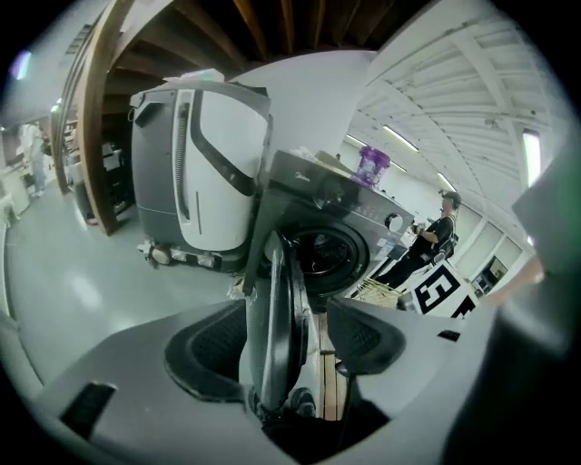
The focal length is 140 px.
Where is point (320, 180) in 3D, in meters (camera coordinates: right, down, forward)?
(0.100, -0.161, 0.393)

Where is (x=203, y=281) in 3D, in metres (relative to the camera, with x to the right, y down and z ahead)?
(-0.547, 0.322, 0.797)

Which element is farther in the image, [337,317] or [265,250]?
[265,250]

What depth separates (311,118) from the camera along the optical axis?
1.281 metres

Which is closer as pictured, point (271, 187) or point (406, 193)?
point (271, 187)

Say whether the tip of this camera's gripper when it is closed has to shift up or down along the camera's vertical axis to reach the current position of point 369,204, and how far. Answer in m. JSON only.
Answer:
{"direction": "up", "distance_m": 0.149}

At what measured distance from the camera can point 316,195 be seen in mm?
420

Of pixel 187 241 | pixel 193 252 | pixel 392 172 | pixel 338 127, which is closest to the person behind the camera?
pixel 187 241

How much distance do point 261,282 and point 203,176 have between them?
57.9 centimetres

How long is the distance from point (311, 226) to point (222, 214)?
0.433 m

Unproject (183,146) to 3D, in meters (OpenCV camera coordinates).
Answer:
(-0.410, -0.346, 0.415)

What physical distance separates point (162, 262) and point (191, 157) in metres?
0.757

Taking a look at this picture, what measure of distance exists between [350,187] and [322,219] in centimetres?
13.9

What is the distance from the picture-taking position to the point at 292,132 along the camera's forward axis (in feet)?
4.478

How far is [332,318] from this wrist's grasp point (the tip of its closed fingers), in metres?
0.036

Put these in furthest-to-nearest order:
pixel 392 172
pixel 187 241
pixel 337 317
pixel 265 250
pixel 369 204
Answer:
1. pixel 392 172
2. pixel 187 241
3. pixel 265 250
4. pixel 369 204
5. pixel 337 317

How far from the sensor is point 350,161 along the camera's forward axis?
428.2 centimetres

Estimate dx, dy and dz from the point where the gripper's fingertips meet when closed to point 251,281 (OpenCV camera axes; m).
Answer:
(-0.207, 0.218, 0.615)

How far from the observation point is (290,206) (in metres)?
0.452

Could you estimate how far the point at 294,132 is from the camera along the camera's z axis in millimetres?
1366

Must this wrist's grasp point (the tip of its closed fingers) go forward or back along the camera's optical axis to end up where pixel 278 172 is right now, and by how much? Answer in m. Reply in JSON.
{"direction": "forward", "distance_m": 0.289}

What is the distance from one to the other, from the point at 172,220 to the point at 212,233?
0.230 m

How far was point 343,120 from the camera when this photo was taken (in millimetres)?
1300

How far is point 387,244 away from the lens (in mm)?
495

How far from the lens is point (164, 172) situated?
0.450 meters

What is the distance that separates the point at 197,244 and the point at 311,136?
5.284 feet

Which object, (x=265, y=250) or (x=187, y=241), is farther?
(x=187, y=241)
